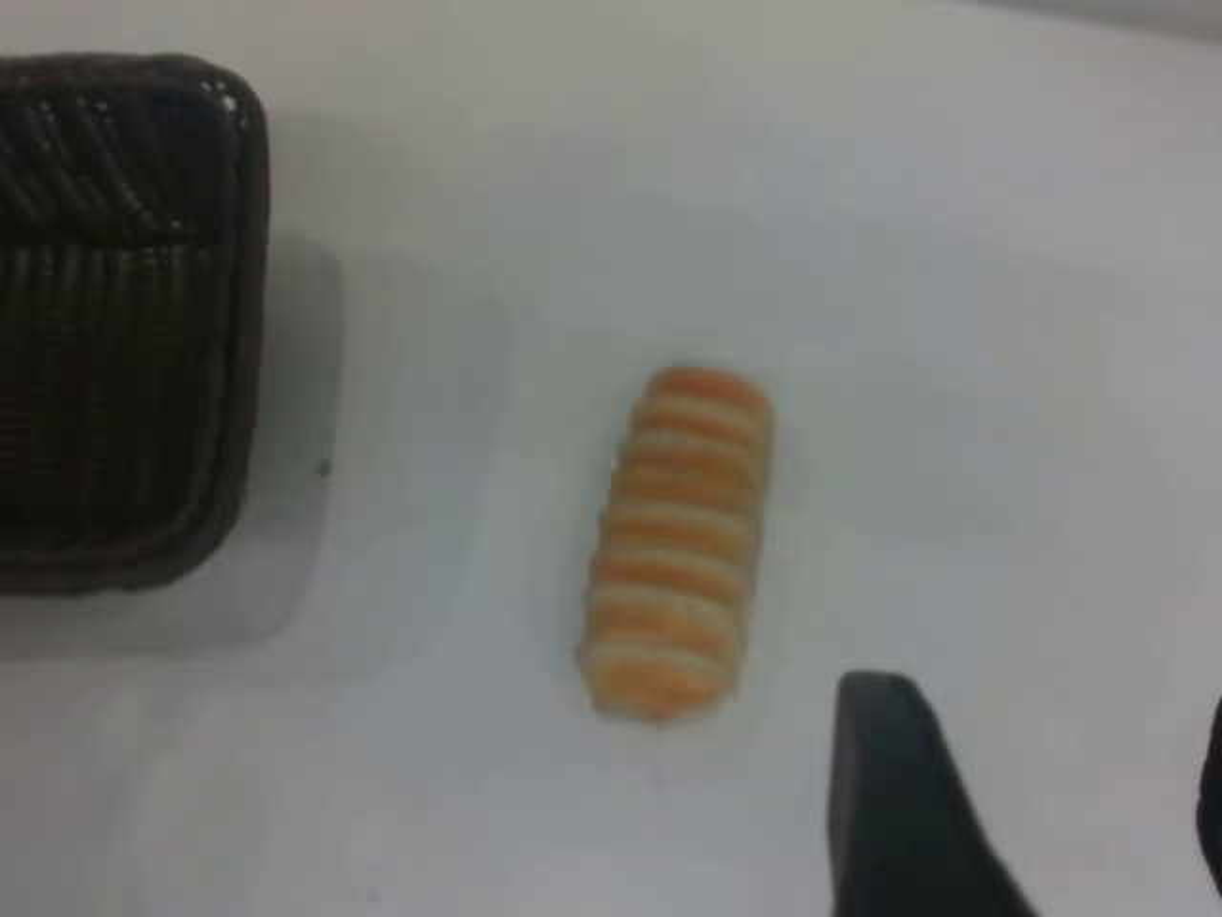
Input: Okay, and how long is the bread at pixel (673, 564)? Measure in centimetres. Round it.
Output: 14 cm.
Input: Set the gripper width for the bread at pixel (673, 564): how wide is it? Measure in centimetres. Round it.
Output: 6 cm.
